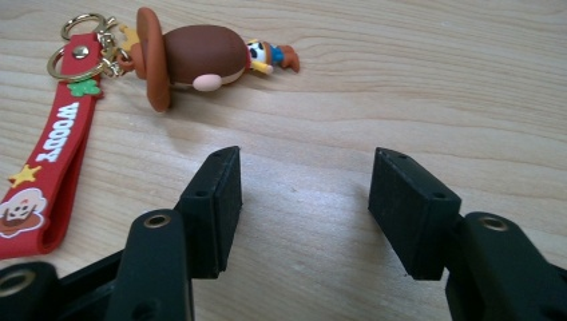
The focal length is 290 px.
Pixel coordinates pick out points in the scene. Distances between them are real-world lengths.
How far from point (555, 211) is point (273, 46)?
141 mm

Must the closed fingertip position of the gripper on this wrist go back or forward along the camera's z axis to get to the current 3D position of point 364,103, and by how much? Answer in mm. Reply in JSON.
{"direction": "forward", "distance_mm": 21}

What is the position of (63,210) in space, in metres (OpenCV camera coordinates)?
(-0.080, 0.018, 0.104)

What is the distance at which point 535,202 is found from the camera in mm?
112

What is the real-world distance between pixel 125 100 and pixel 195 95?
1.27 inches

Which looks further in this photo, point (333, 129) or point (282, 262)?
point (333, 129)

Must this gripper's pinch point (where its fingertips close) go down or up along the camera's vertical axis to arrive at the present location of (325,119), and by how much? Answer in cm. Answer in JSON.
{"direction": "up", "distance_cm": 2.4}

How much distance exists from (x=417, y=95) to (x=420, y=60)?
24 millimetres

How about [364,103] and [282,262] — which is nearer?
[282,262]

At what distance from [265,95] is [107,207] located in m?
0.079

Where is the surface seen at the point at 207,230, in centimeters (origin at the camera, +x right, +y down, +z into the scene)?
(-1.8, 1.7, 6.8)

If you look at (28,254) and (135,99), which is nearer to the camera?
(28,254)

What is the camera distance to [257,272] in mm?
99

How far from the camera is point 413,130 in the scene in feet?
0.417

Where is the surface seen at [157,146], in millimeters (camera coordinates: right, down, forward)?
(-52, -6, 121)

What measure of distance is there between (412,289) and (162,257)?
8.3 cm

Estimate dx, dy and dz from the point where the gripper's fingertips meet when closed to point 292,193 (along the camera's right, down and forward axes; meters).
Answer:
(-0.005, 0.006, 0.000)

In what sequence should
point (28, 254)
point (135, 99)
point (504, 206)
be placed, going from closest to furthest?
point (28, 254) → point (504, 206) → point (135, 99)

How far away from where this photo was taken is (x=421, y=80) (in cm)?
14.1

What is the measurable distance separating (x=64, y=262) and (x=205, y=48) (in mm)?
92

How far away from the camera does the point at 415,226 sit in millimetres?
71

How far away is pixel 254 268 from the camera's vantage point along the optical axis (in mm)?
100

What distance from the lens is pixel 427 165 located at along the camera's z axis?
11.9 centimetres

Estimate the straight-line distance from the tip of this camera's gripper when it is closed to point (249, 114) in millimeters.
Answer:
40

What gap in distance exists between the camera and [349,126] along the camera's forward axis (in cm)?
12.7

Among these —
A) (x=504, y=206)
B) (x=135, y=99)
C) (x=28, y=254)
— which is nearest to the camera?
(x=28, y=254)

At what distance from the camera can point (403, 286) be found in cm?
9.8
